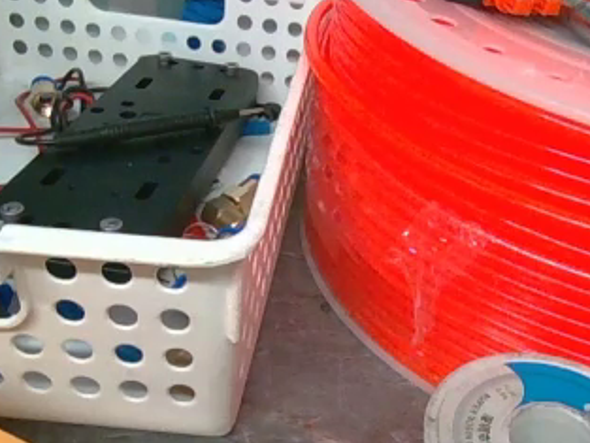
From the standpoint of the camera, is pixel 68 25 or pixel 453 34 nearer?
pixel 453 34

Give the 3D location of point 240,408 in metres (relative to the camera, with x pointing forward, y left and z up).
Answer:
(0.252, 0.018, -0.064)

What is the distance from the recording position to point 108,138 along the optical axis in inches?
13.62

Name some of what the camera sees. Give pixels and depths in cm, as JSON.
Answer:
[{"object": "tray", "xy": [215, 334], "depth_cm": 20.9}]

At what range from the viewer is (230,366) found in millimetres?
220

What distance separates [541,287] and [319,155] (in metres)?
0.113

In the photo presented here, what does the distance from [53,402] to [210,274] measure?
0.253 feet

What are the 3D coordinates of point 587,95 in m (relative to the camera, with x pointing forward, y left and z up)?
(0.199, -0.082, 0.035)

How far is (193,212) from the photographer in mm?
333

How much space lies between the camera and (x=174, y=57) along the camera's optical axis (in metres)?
0.446

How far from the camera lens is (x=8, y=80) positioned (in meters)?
0.464

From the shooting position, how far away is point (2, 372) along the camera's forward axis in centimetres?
22.7

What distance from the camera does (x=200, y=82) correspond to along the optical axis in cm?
42.0

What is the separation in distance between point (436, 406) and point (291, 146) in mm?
118

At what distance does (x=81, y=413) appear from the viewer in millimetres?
236

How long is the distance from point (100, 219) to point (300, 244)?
0.293 feet

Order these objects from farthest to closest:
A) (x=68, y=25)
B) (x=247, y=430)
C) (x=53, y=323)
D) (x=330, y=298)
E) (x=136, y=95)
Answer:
(x=68, y=25), (x=136, y=95), (x=330, y=298), (x=247, y=430), (x=53, y=323)

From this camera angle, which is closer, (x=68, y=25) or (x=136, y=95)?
(x=136, y=95)
